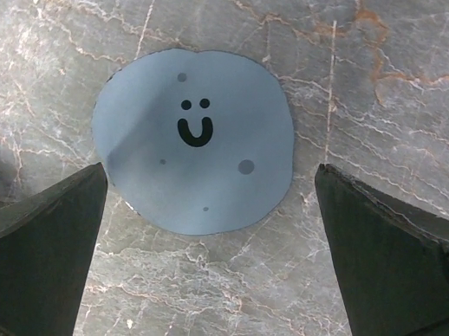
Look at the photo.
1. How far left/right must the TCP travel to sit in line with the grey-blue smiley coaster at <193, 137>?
Should be 0.7 centimeters left.
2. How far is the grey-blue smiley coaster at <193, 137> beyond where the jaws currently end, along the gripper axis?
1.7 centimeters ahead.
